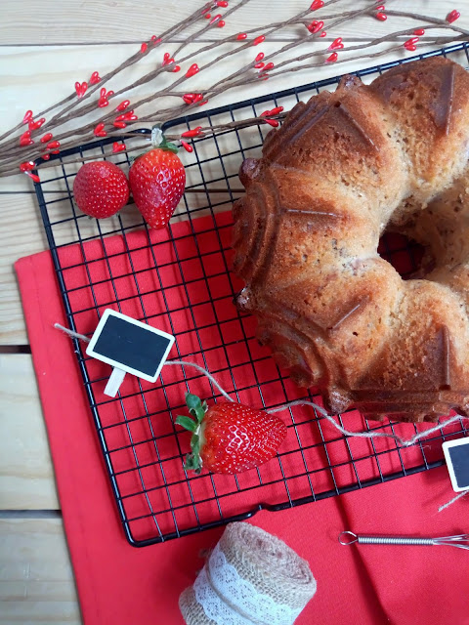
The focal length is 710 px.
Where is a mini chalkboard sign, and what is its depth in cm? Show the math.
Location: (129, 349)
Opposite edges: (93, 335), (163, 361)
Apparent span = sqrt((163 - 93)^2 + (361 - 335)^2) = 75 px
True span ≈ 4.2 cm
Distance = focal length * true span / apparent span = 710 * 4.2 / 75 = 39.8 cm
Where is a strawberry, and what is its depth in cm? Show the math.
Location: (230, 437)
Opposite edges: (176, 422), (282, 440)
Apparent span = sqrt((282 - 176)^2 + (440 - 422)^2) = 108 px
True span ≈ 5.8 cm
Distance = focal length * true span / apparent span = 710 * 5.8 / 108 = 38.1 cm
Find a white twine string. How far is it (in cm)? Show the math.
Location: (303, 402)
Opposite edges: (54, 326), (461, 417)
Apparent span = sqrt((461 - 54)^2 + (417 - 326)^2) = 417 px
True span ≈ 23.4 cm
Distance = focal length * true span / apparent span = 710 * 23.4 / 417 = 39.8 cm
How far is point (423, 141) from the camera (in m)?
0.348
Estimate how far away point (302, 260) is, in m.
0.345
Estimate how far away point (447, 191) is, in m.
0.361
